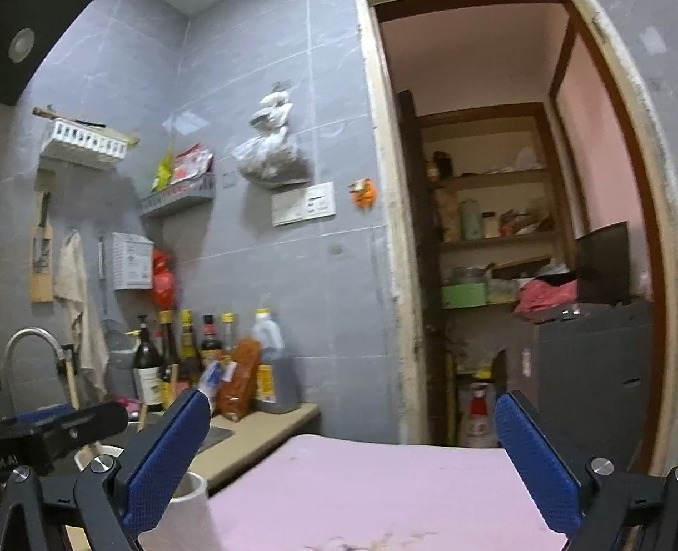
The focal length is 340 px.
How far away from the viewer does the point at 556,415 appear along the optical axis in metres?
0.894

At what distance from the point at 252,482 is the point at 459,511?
29.7 cm

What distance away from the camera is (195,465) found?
0.478 metres

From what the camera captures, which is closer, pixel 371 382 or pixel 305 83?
pixel 371 382

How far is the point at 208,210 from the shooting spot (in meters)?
0.971

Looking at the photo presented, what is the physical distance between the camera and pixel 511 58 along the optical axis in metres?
1.587

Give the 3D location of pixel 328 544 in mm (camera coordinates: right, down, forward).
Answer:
(-13, 285, 281)

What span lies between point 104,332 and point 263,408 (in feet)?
1.652

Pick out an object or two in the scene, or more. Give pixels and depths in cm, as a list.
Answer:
- holder (196, 544): 18.9 cm

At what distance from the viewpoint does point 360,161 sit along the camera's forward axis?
803 mm

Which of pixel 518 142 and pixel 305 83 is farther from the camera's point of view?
pixel 518 142

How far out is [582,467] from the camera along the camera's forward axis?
0.193 feet

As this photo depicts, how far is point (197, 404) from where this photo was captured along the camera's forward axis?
98mm

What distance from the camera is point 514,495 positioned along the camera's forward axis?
1.030ft

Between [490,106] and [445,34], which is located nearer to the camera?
[445,34]

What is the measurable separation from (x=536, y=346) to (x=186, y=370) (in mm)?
1031

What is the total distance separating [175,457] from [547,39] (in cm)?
211.0

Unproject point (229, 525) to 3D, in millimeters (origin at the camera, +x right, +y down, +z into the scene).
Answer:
(-136, 300, 318)
